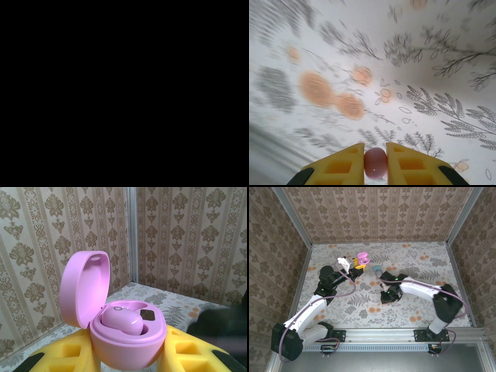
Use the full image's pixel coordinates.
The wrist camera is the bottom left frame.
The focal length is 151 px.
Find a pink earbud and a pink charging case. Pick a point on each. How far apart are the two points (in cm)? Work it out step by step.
Pink earbud: at (123, 321), depth ≈ 6.8 cm
Pink charging case: at (127, 349), depth ≈ 6.0 cm
Gap across the image ≈ 0.9 cm
Depth gap = 6.8 - 6.0 = 0.8 cm
Total distance = sqrt(gap across the image^2 + depth gap^2) = sqrt(0.9^2 + 0.8^2) = 1.2 cm
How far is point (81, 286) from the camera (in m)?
0.082
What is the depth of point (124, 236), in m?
0.844
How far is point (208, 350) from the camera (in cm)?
6.2
